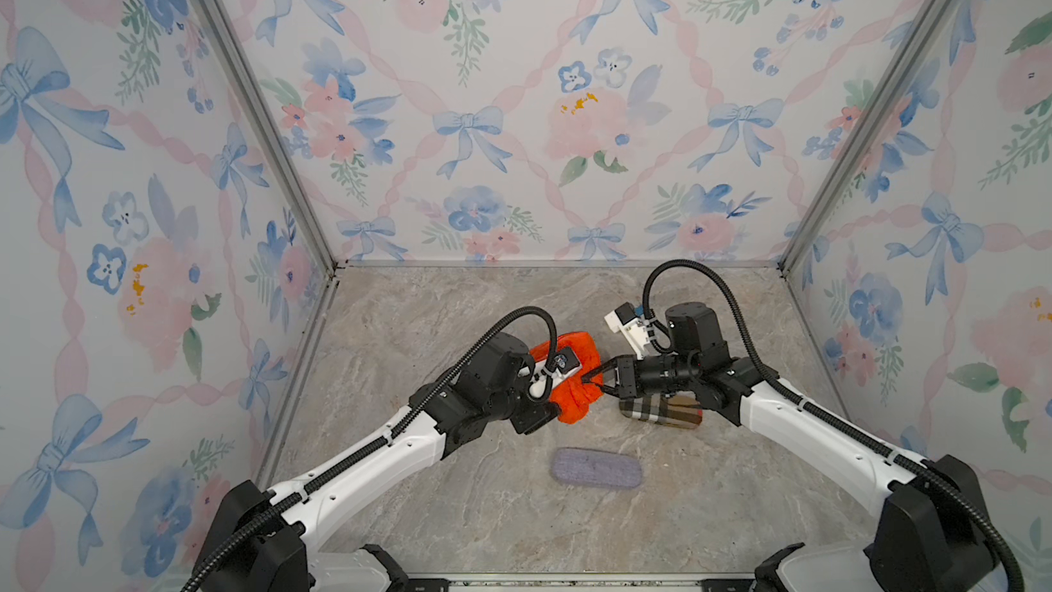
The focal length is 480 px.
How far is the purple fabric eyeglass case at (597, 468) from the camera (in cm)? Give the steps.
Real span ≈ 17.1 cm
Endpoints: (550, 463), (644, 473)
Span in pixels = √((644 - 550)² + (473 - 463)²) = 95 px
Depth = focal length × real span / span in pixels = 480 × 17.1 / 95 = 86.4 cm
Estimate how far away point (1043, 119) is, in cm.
64.1
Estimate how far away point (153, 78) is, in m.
0.690
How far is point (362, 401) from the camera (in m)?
0.990
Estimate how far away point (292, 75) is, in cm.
90.3
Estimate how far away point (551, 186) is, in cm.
110.6
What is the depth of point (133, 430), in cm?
64.6
